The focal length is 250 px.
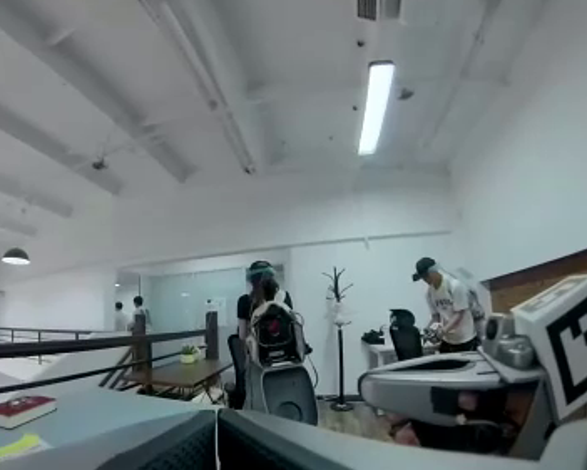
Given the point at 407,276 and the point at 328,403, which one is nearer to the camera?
the point at 328,403

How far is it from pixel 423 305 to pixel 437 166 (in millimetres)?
2212

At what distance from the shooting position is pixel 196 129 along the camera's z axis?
329.8cm

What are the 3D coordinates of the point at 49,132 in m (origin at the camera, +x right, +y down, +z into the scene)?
(-3.152, -1.657, 2.439)

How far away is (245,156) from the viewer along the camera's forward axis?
3675 millimetres

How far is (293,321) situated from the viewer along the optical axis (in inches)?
62.11

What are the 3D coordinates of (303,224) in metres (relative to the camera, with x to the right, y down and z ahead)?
(0.153, -0.153, 3.952)

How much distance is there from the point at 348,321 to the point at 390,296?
710 millimetres

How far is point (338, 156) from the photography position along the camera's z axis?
424.6 cm

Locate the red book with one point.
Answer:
[20, 408]

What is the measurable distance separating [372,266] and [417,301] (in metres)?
0.798

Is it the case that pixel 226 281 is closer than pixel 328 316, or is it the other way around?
pixel 328 316

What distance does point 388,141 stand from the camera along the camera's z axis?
12.186ft

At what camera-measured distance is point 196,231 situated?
4.062m

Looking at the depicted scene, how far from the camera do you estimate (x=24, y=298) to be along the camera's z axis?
11.654 feet

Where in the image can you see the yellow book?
[12, 450]

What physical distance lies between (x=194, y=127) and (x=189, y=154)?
0.612m

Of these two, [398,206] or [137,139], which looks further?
[398,206]

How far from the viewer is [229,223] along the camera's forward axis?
4.061m
